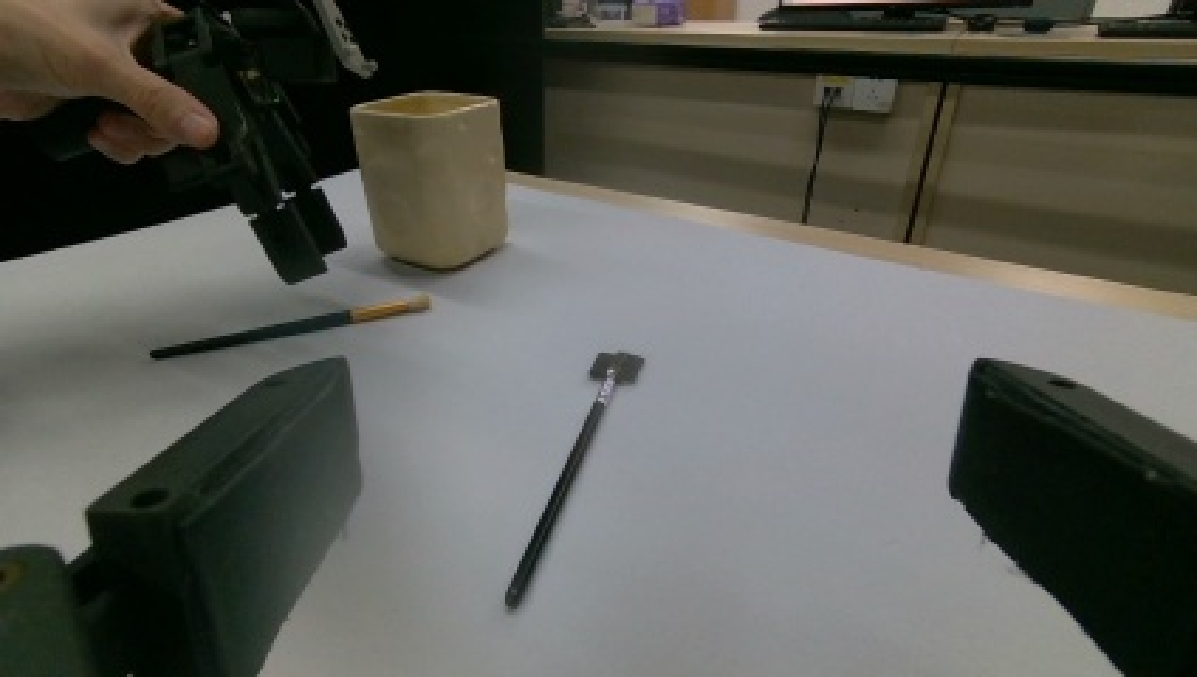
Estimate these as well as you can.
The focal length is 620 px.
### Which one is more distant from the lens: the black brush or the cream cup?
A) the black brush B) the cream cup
B

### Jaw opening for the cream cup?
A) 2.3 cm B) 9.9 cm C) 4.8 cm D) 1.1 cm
B

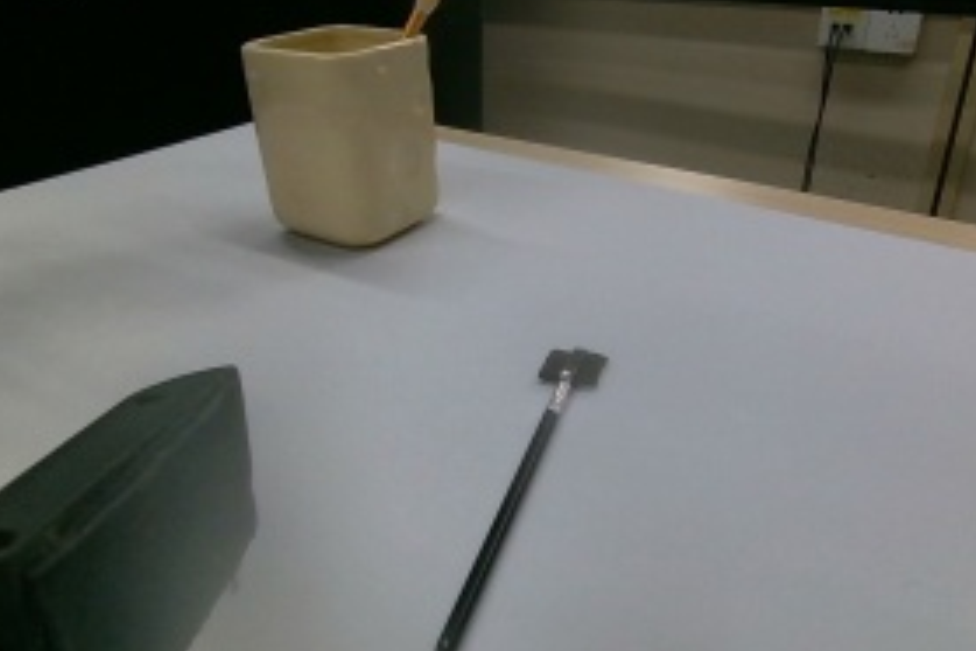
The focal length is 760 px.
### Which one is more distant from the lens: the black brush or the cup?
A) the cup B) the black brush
A

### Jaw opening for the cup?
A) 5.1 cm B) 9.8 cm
B

